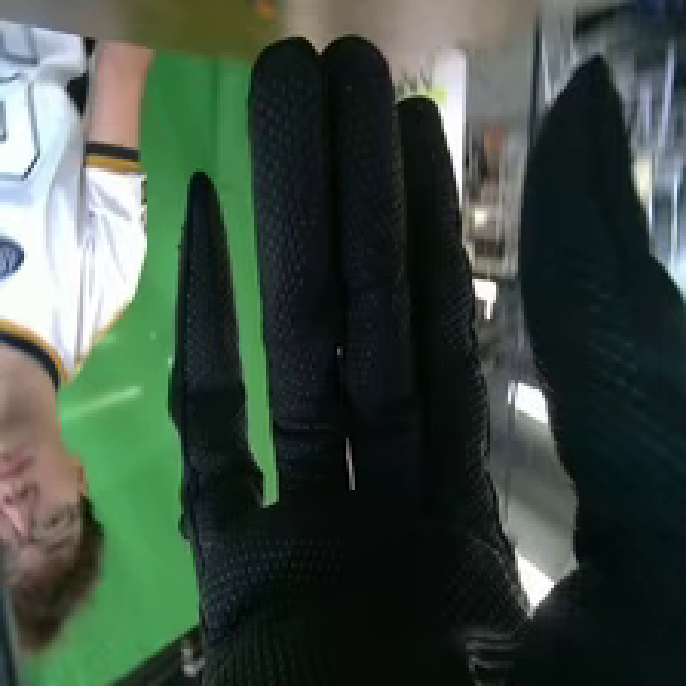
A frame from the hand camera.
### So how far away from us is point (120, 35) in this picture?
14.3 inches

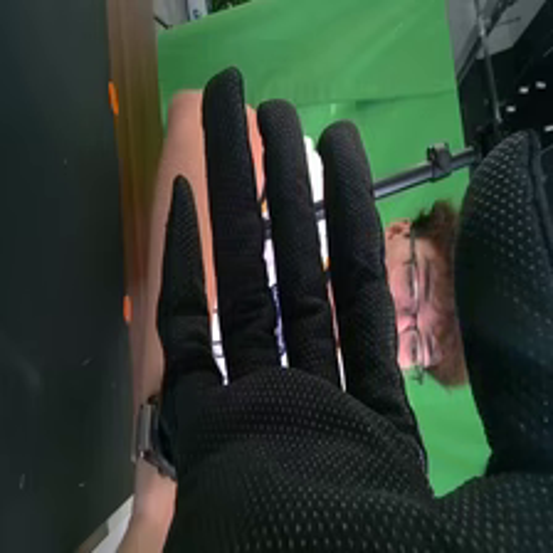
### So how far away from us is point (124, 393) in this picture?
12.1 inches

